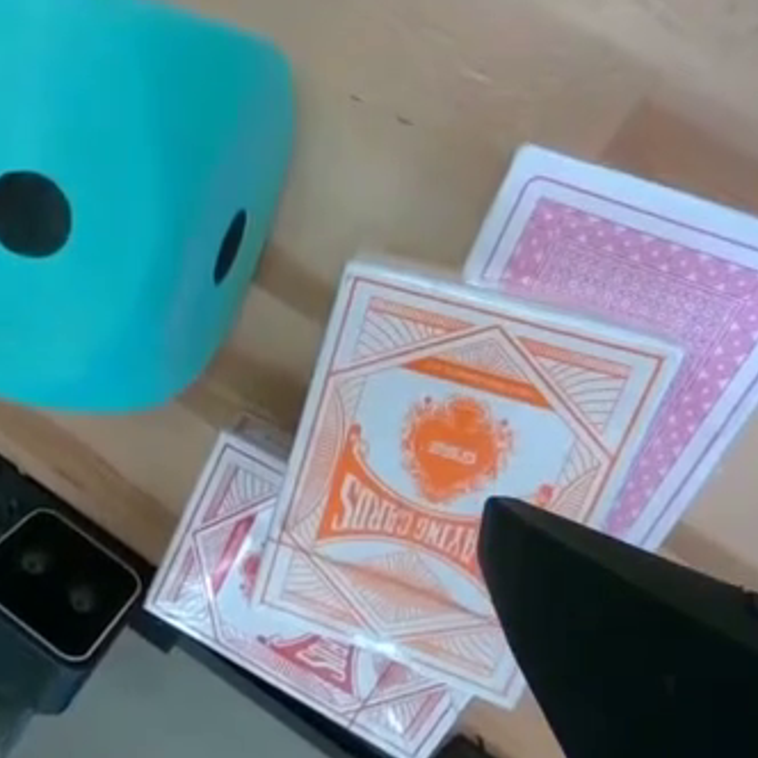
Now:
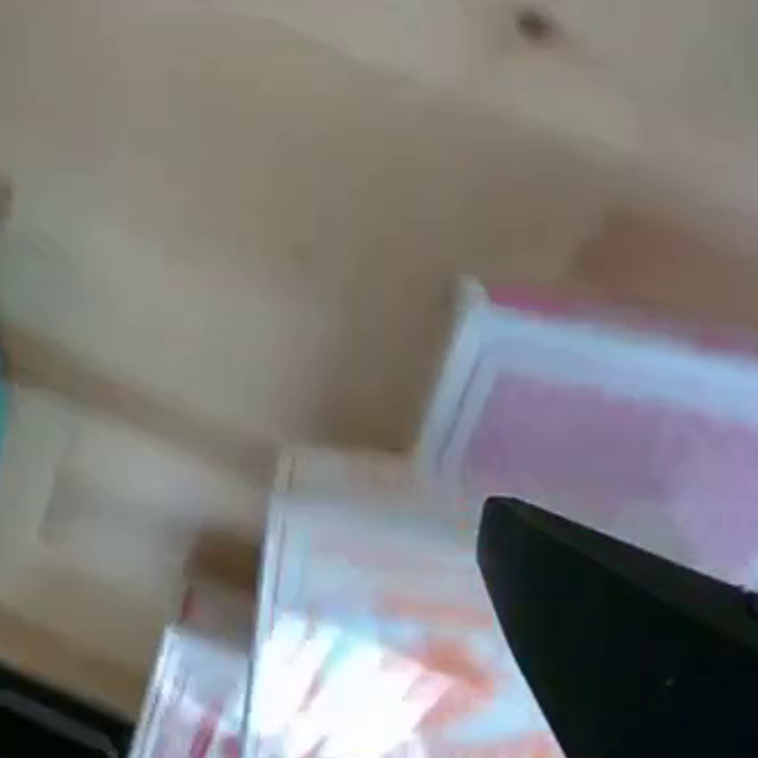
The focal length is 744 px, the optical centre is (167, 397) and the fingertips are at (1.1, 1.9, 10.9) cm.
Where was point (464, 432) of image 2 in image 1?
[506, 248]
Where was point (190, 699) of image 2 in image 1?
[229, 503]
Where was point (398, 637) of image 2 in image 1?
[430, 400]
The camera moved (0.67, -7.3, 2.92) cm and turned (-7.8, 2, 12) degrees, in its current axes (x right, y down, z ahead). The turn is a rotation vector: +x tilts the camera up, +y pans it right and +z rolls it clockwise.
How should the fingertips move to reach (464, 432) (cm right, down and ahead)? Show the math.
Same point in image 1: (506, 248)
Lens distortion: small
Corrected for the turn = (506, 248) rotated by (7.8, -2, -12) degrees = (439, 75)
Disparity in y = 75 - 432 = -357 px
Pixels from centre = 75 - 397 = -322 px
Depth = (focal length × move down - pixels from centre × move ahead) / disparity = (744 × (-7.3) - (-322) × 2.92) / (-357) = (-5431.2 - (-940.24)) / (-357) = -4490.96 / (-357) = 12.6 cm
Right of the camera = (x - centre x) × depth / focal length = (464 - 167) × 12.6 / 744 = 5.0 cm
Down from the camera = (y - centre y) × depth / focal length = (432 - 397) × 12.6 / 744 = 0.6 cm
From the fingertips = (right, down, depth) - fingertips = (5.0, 0.6, 12.6) - (1.1, 1.9, 10.9) = (3.9, -1.3, 1.7) cm
Between the fingers? no
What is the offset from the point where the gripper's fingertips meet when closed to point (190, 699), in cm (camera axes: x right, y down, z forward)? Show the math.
Same point in image 1: (229, 503)
Lens distortion: small
Corrected for the turn = (229, 503) rotated by (7.8, -2, -12) degrees = (213, 389)
Disparity in y = 389 - 699 = -310 px
Pixels from centre = 389 - 397 = -8 px
Depth = (focal length × move down - pixels from centre × move ahead) / disparity = (744 × (-7.3) - (-8) × 2.92) / (-310) = (-5431.2 - (-23.36)) / (-310) = -5407.84 / (-310) = 17.4 cm
Right of the camera = (x - centre x) × depth / focal length = (190 - 167) × 17.4 / 744 = 0.5 cm
Down from the camera = (y - centre y) × depth / focal length = (699 - 397) × 17.4 / 744 = 7.1 cm
From the fingertips = (right, down, depth) - fingertips = (0.5, 7.1, 17.4) - (1.1, 1.9, 10.9) = (-0.6, 5.2, 6.5) cm
Between the fingers? no
